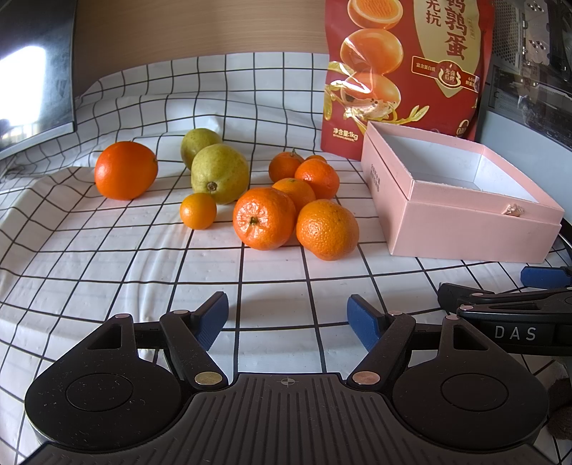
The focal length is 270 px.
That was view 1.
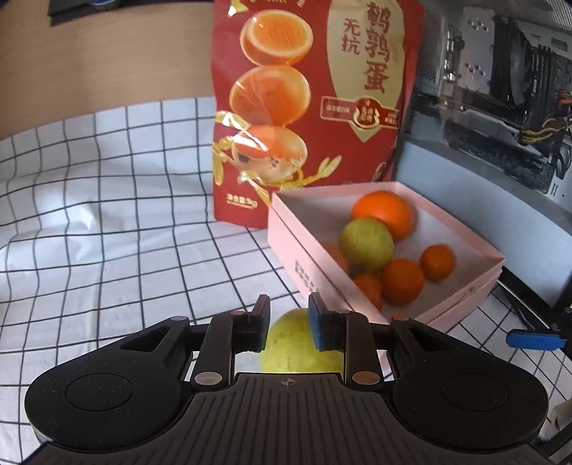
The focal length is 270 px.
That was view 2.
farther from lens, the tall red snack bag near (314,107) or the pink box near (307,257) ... tall red snack bag
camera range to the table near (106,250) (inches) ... 10.3
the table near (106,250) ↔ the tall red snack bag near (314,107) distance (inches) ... 11.4
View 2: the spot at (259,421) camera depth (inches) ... 1.9
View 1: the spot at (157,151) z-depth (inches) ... 13.3
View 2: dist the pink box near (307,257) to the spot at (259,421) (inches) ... 7.2
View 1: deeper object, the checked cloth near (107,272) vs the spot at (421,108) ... spot at (421,108)
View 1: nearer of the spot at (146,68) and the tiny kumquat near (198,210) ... tiny kumquat near (198,210)
